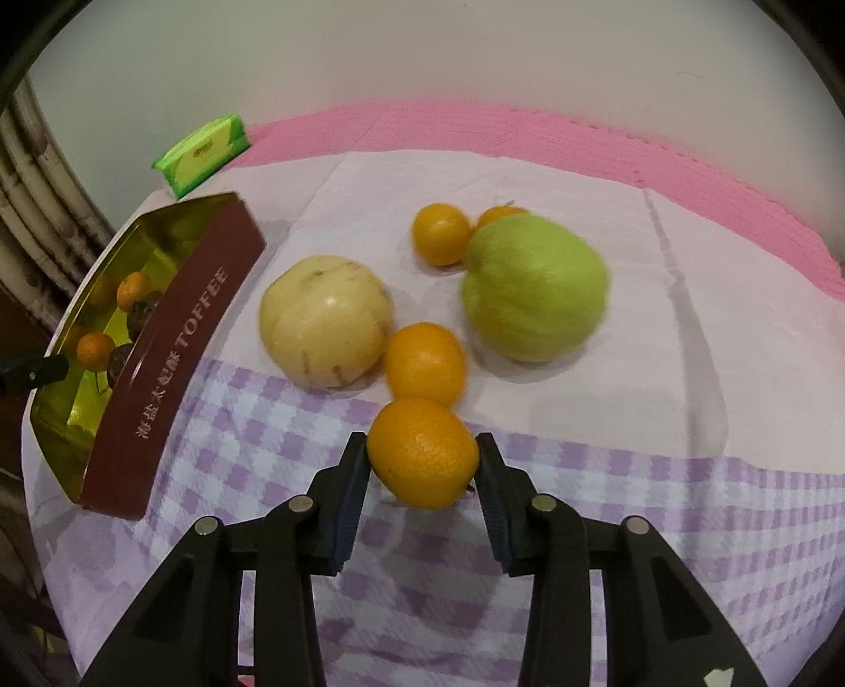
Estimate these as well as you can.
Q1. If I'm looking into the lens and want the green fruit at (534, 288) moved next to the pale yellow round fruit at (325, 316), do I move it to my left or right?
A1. right

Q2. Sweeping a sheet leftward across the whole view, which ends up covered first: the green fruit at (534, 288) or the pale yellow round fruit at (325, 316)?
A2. the green fruit

